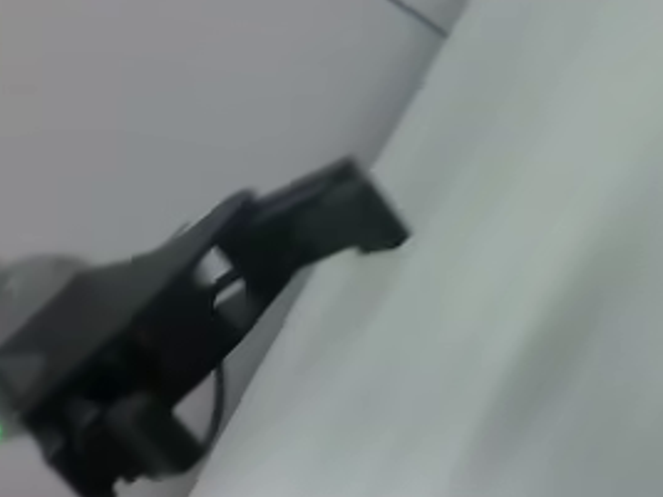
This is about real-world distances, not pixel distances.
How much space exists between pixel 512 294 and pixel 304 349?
214 mm

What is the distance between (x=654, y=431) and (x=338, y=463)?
9.79 inches

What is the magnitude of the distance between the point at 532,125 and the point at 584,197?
0.096m

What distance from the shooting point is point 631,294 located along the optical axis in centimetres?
58.4

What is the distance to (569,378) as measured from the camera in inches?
23.32

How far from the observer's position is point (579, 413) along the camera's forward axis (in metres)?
0.574

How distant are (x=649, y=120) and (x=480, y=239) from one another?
0.397ft

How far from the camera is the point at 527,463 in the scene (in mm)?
590

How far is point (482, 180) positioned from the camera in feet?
2.503

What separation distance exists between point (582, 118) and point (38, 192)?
347 mm

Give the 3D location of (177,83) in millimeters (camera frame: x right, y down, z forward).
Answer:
(-91, -98, 910)

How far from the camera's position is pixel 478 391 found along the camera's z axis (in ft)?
2.155

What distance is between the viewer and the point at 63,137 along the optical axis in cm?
89.4

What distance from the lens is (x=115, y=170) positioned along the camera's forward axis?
0.906 meters

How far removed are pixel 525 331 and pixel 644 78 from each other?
0.127 m

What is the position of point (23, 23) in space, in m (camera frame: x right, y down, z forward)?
(-0.173, -0.127, 0.877)

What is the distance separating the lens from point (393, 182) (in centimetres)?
87.1

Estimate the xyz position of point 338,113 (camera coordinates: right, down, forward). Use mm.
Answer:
(5, -85, 945)
